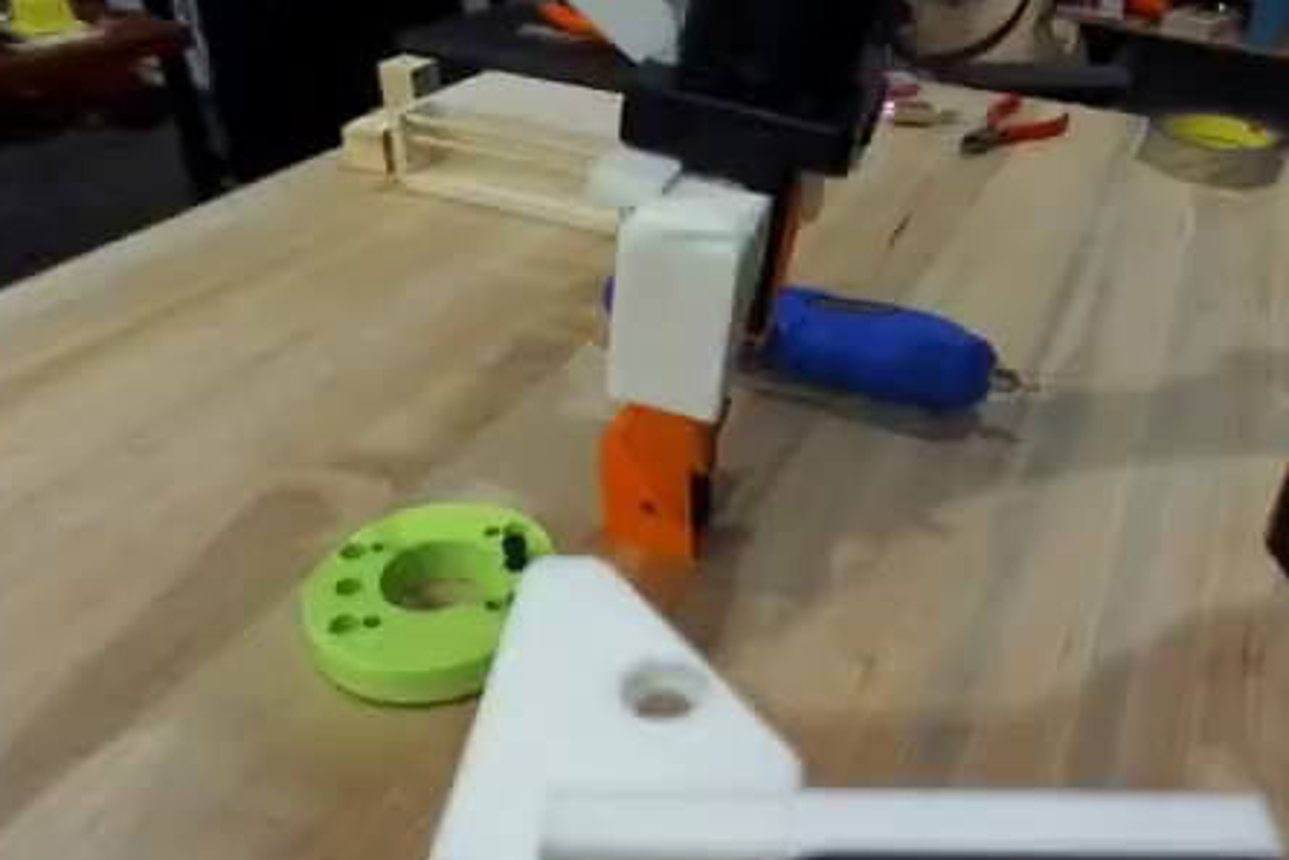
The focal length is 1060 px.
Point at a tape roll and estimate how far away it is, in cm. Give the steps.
Pixel: (1203, 146)
Opposite edges: (1146, 142), (1284, 157)
Span in the image = √((1284 - 1146)² + (157 - 142)²) = 139 px
Actual span ≈ 10.0 cm
Distance = focal length · actual span / span in the image = 1060 · 10.0 / 139 = 76.3 cm
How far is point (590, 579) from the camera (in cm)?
15.4
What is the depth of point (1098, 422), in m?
0.51
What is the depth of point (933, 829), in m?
0.10
